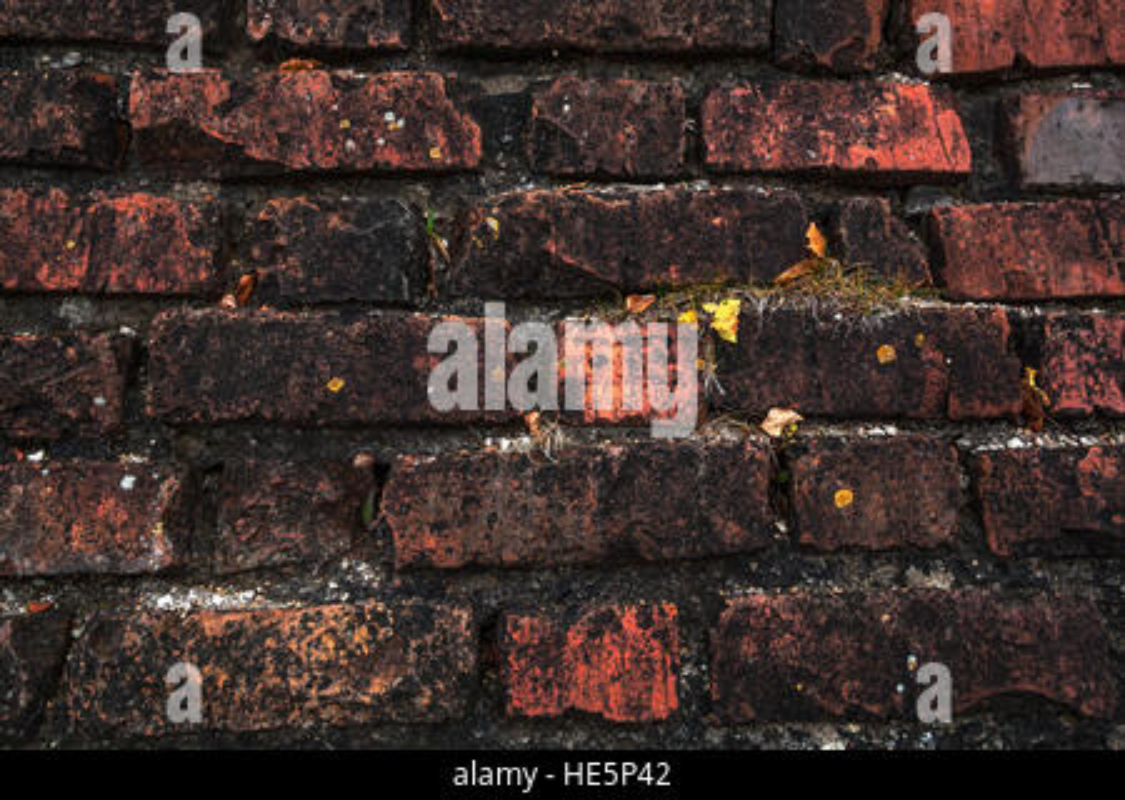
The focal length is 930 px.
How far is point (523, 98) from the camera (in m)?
0.634
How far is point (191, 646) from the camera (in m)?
0.567
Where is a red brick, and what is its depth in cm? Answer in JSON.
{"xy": [273, 668], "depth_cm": 56.6}
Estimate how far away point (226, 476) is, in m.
0.592
